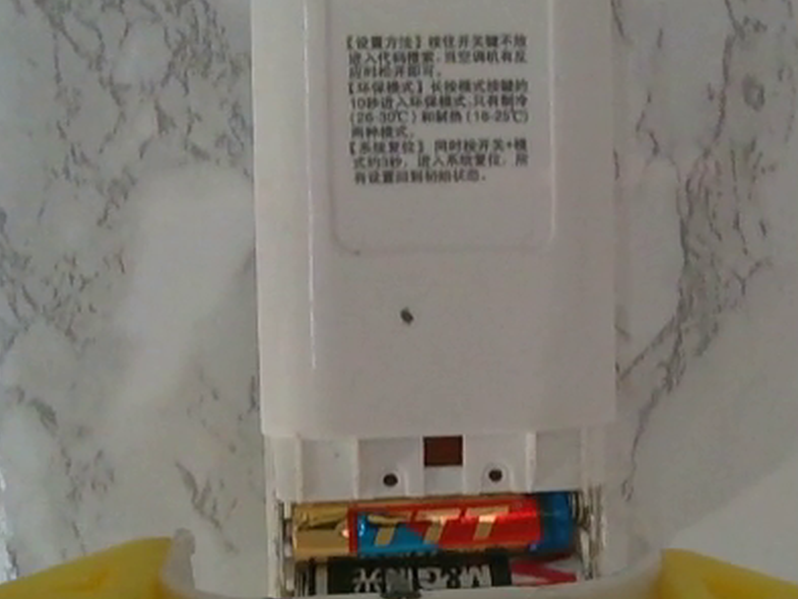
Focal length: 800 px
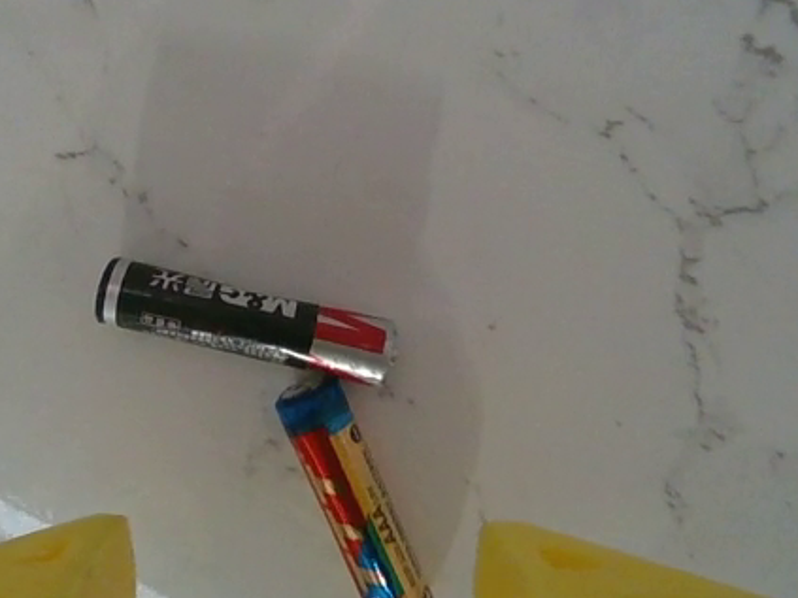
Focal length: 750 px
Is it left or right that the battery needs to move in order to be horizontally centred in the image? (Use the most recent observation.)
Right.
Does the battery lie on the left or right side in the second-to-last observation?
Right.
